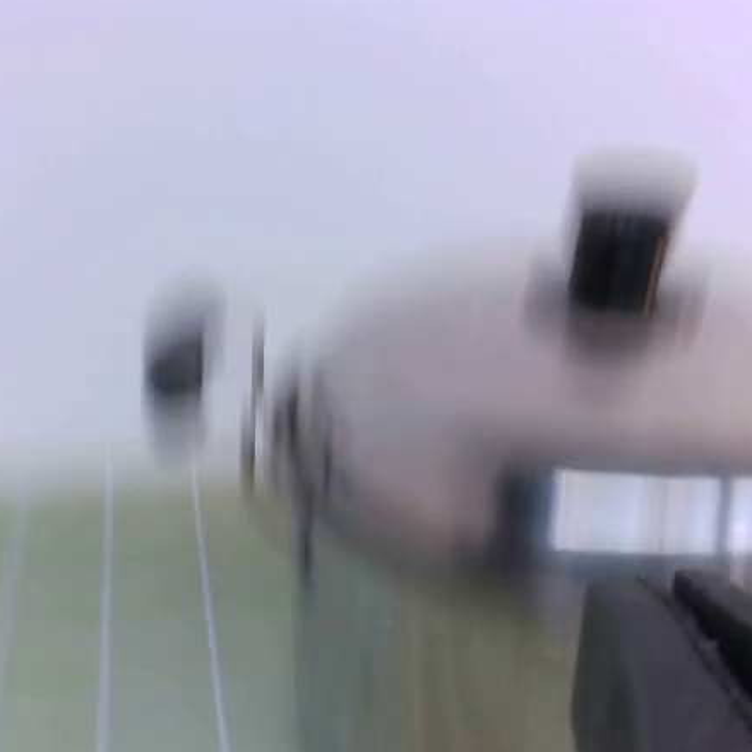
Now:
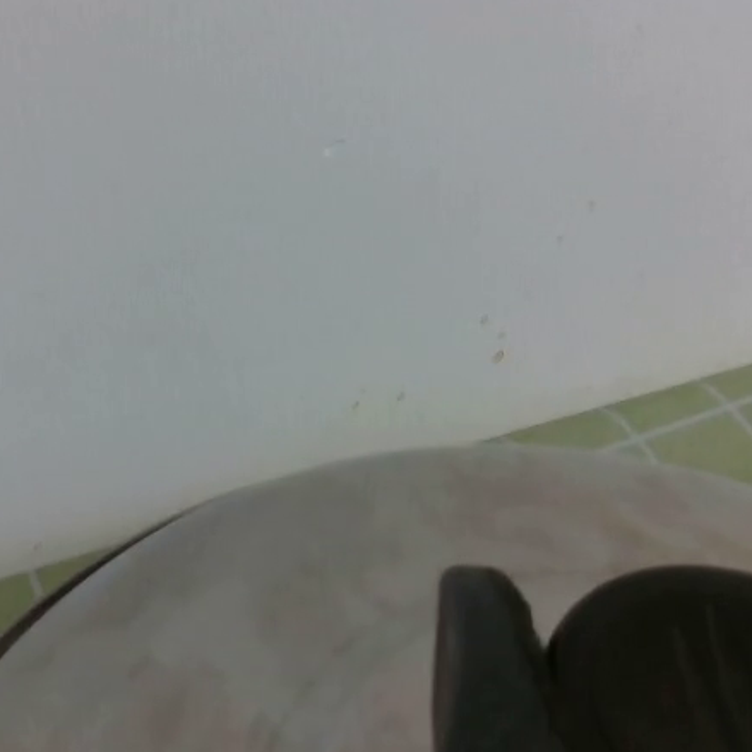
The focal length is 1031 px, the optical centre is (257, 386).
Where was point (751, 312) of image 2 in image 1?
out of view
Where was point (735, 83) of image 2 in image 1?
out of view
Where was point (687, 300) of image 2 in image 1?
out of view
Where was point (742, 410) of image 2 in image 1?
out of view
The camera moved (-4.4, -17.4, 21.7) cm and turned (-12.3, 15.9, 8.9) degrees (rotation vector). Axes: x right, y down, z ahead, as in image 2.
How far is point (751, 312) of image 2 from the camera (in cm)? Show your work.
Match in image 1: out of view, so can't triangulate
Estimated depth ≈ 49.1 cm
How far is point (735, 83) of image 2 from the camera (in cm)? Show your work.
Match in image 1: out of view, so can't triangulate
Estimated depth ≈ 40.4 cm
